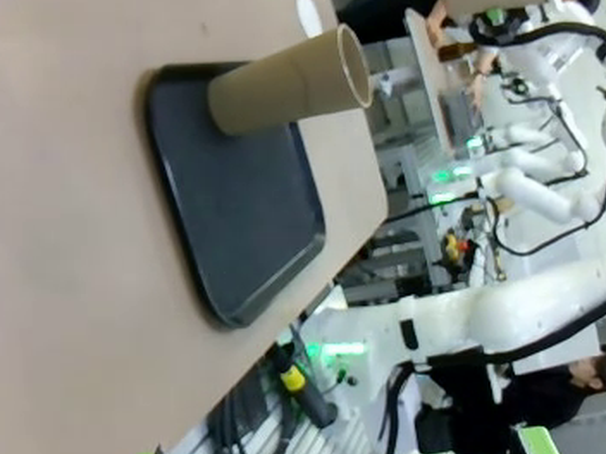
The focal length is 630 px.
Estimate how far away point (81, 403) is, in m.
0.404
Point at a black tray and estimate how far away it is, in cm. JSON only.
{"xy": [241, 193], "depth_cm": 68.5}
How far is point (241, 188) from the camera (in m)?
0.687
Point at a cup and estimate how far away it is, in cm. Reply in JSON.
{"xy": [317, 76], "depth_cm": 59.3}
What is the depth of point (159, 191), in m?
0.545
